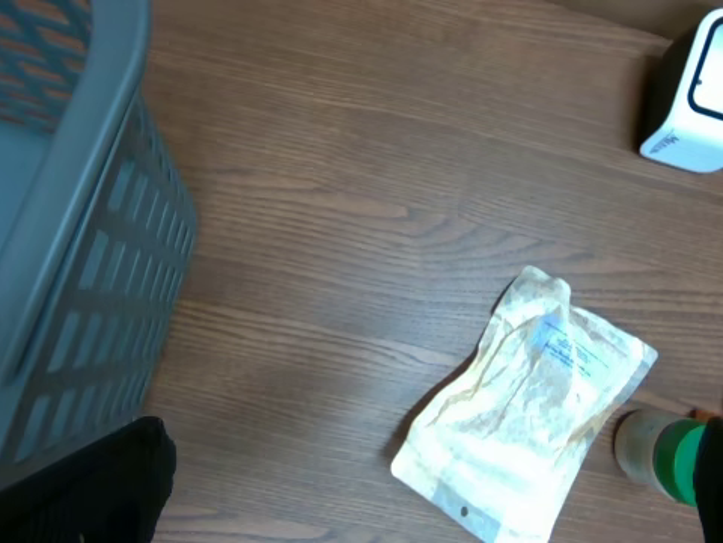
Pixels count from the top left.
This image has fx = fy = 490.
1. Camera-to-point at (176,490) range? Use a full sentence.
As far as I can tell, the point at (176,490) is 41.3 centimeters from the camera.
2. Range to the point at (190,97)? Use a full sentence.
In camera coordinates, the point at (190,97) has a depth of 46.0 centimeters.
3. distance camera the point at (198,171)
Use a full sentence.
From the lens, the point at (198,171) is about 45.1 centimeters away.
